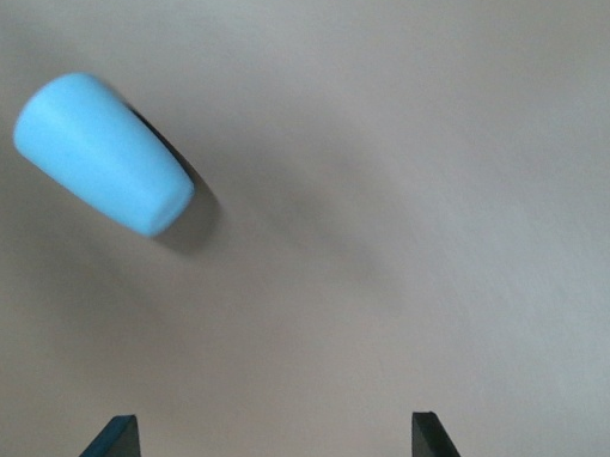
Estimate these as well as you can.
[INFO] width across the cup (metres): 0.070
